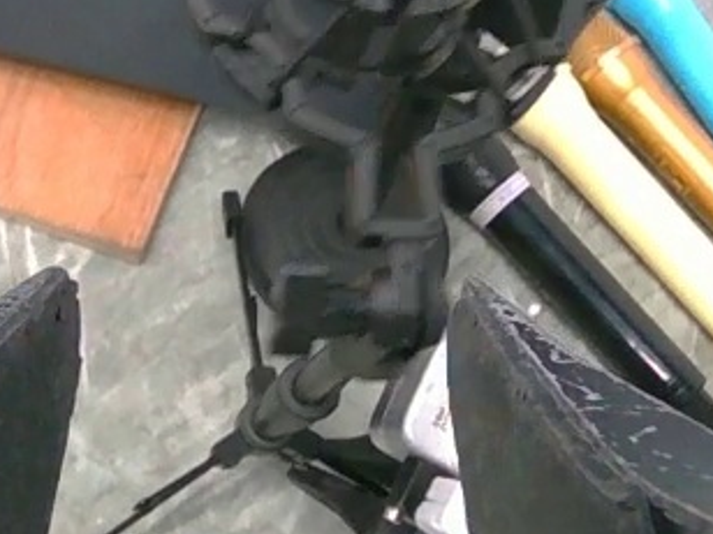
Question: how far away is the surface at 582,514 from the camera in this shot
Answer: 8.1 centimeters

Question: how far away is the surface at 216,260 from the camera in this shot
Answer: 50.1 centimeters

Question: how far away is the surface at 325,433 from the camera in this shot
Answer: 42.2 centimeters

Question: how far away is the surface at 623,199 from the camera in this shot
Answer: 54.5 centimeters

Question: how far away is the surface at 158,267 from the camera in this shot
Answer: 49.1 centimeters

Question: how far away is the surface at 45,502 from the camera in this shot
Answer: 13.0 centimeters

